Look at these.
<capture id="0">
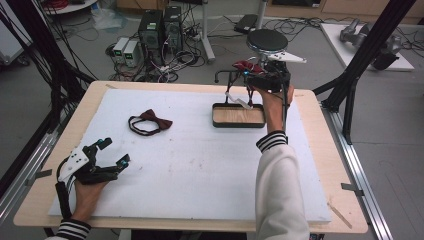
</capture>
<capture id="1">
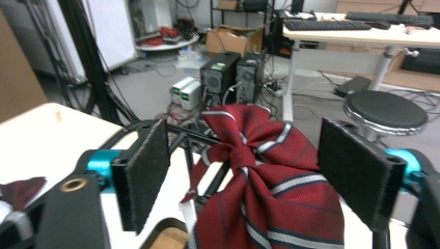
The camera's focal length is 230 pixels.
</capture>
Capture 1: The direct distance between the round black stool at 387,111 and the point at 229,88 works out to 95.4 cm.
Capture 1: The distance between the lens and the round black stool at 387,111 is 94.0 cm.
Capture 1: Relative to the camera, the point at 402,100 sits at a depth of 100.7 cm.
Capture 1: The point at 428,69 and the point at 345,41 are 140.2 cm apart.
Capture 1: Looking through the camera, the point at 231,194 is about 12.3 cm away.
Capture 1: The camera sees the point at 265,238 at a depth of 11.1 cm.
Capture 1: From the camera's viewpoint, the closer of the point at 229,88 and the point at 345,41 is the point at 345,41.
